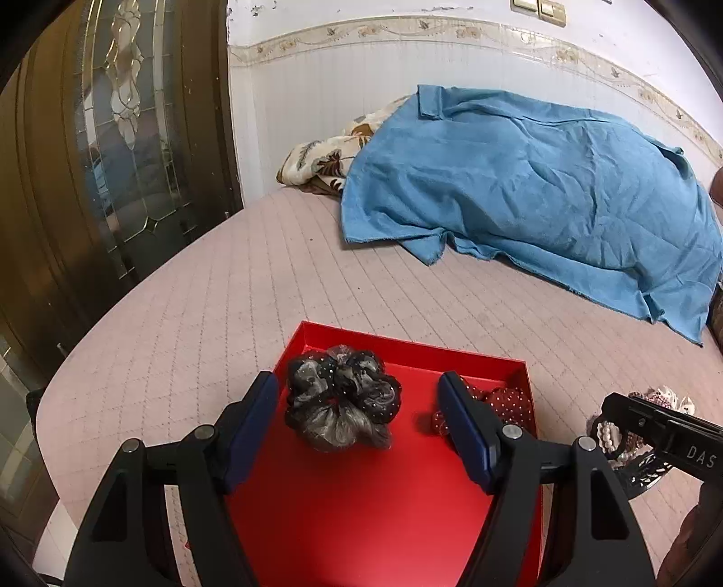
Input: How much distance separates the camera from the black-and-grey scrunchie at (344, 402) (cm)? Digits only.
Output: 20.4
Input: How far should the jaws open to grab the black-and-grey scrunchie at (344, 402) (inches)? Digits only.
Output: 3.6
